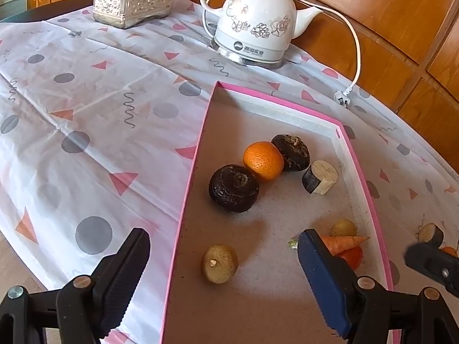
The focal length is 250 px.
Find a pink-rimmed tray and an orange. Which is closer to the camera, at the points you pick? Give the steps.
Pink-rimmed tray: at (262, 321), depth ≈ 15.1 cm
Orange: at (262, 158), depth ≈ 21.9 cm
Depths: 15.1 < 21.9
Closer to the camera: pink-rimmed tray
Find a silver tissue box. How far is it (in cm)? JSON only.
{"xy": [127, 1], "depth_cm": 39.3}
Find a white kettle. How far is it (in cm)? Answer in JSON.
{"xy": [260, 19], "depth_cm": 37.2}
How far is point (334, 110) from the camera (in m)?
0.38
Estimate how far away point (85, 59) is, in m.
0.32
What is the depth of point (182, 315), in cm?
14.2
